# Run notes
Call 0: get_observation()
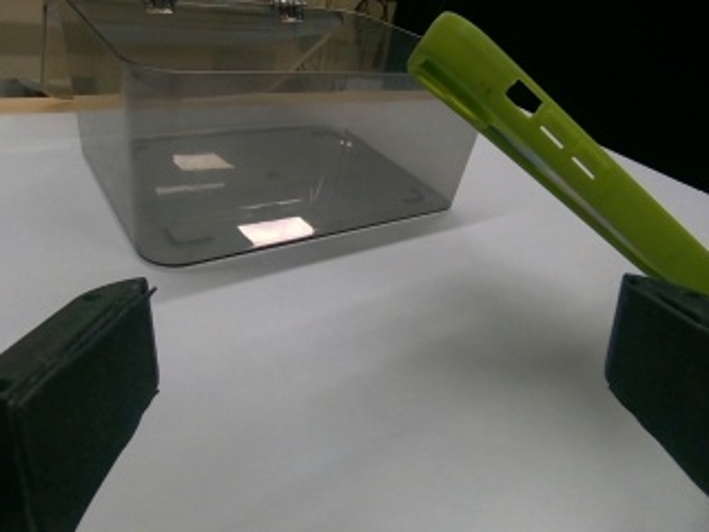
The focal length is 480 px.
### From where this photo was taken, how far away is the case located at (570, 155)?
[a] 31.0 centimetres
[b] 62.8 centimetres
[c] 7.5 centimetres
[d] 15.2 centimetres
d

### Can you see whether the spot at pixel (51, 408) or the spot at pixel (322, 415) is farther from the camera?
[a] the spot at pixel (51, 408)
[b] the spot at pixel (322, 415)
b

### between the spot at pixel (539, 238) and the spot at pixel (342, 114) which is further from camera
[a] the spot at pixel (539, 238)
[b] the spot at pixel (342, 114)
a

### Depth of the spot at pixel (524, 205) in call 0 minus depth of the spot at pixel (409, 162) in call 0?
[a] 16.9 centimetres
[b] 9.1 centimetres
b

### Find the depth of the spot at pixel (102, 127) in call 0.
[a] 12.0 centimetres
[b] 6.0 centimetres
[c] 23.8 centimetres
c

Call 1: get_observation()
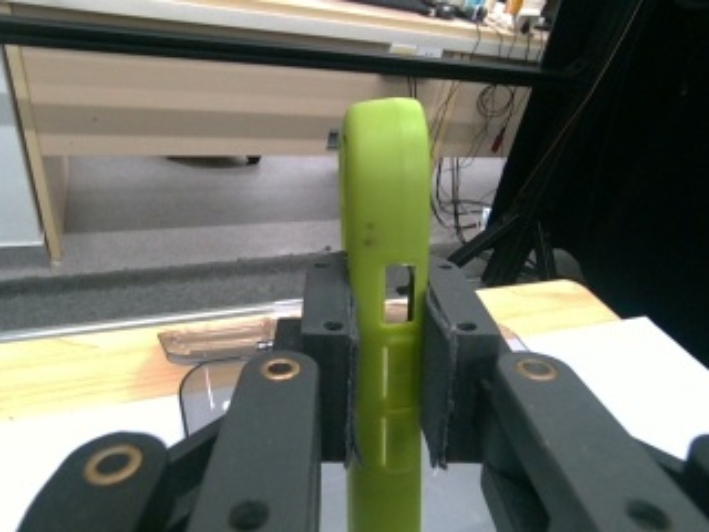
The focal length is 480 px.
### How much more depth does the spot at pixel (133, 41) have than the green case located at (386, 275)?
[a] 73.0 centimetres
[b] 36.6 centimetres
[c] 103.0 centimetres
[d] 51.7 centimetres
a

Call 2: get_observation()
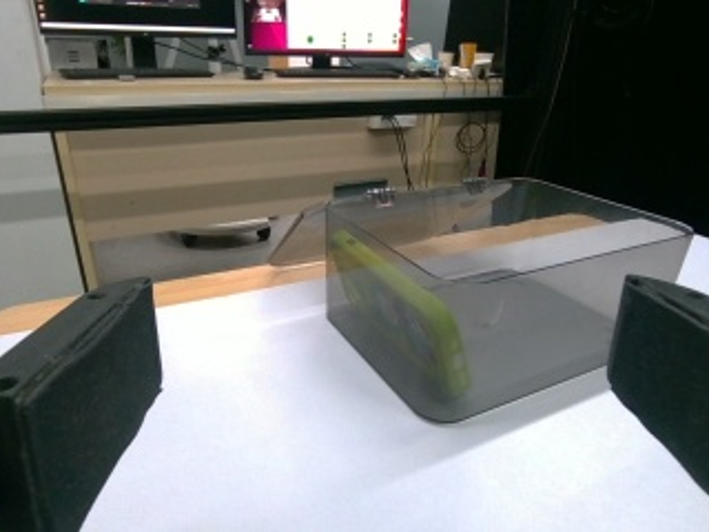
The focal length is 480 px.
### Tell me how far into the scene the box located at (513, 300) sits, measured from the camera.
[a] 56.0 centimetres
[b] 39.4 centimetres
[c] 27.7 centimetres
c

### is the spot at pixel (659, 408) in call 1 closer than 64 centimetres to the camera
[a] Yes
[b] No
a

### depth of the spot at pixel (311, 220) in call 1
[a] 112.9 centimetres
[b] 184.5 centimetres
b

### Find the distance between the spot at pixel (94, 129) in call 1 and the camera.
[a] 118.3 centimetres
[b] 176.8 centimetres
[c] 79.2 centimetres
a

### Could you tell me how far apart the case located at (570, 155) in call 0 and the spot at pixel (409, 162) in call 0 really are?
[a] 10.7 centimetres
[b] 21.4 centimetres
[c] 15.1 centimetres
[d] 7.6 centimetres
c

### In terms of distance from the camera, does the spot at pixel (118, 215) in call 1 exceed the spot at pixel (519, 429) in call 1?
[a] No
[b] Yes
b

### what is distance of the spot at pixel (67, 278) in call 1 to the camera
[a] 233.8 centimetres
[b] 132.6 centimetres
b

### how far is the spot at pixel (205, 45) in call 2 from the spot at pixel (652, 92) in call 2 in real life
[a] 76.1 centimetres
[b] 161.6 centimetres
b

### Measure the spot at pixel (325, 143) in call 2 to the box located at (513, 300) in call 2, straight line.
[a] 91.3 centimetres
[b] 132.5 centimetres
b

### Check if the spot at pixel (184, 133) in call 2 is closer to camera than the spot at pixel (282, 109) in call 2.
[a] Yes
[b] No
b

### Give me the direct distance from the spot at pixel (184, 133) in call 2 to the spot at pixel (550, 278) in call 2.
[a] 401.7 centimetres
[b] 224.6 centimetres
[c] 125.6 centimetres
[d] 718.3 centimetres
c

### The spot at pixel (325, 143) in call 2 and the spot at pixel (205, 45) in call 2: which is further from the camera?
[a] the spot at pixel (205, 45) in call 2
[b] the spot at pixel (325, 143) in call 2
a

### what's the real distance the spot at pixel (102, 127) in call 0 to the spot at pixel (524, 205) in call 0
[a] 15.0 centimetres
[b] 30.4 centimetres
b

